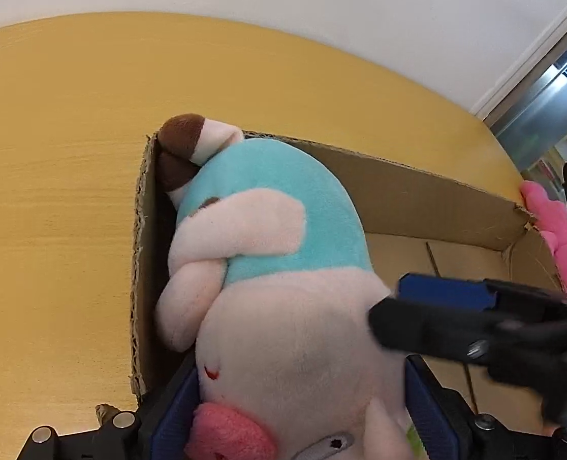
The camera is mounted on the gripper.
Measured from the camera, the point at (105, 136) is 27 cm away.
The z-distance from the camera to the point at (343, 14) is 55 cm.
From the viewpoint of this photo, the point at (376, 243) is 30 cm away.
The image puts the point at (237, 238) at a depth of 13 cm.
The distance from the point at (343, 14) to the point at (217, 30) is 27 cm.
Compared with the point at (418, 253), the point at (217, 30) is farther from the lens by 18 cm.
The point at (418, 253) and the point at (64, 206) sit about 35 cm from each other.
